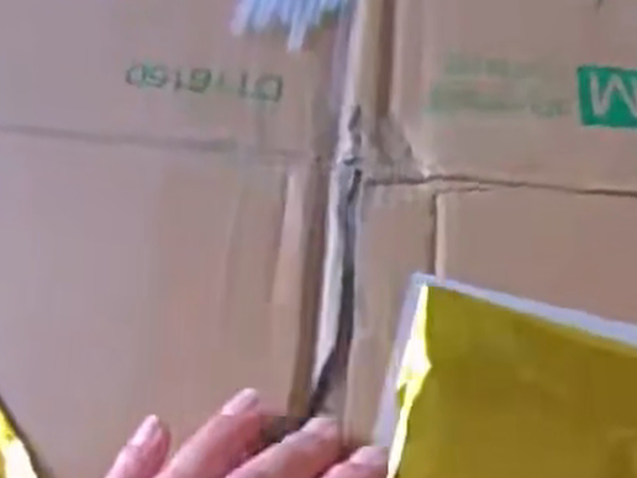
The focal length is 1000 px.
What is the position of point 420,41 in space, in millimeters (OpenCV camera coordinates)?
(44, -86, 428)

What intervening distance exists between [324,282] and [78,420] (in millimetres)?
97

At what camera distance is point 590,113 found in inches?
16.00

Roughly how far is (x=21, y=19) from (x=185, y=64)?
0.248 feet

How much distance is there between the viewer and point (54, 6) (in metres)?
0.431

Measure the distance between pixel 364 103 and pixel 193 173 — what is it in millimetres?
77

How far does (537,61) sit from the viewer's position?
1.392 feet

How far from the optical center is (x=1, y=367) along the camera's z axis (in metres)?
0.337

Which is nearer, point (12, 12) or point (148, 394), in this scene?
point (148, 394)

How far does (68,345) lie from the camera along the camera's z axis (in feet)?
1.129

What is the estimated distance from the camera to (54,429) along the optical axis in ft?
1.067

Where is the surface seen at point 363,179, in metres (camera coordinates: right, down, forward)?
(0.017, -0.023, 0.384)

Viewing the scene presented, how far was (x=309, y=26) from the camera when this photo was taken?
42.9 centimetres

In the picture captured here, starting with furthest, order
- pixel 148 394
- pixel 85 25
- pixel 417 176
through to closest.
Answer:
pixel 85 25 > pixel 417 176 > pixel 148 394

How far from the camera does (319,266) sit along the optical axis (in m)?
0.365

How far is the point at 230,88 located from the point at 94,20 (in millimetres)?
69

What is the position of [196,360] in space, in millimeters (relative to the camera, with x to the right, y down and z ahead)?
(-42, 41, 344)

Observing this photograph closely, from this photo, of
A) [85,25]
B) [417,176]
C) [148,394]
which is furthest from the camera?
[85,25]

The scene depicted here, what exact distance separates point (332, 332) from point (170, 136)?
106 mm

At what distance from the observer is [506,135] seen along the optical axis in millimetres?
398

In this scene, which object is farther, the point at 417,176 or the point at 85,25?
the point at 85,25

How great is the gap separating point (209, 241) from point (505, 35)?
6.48 inches

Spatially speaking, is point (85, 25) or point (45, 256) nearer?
point (45, 256)
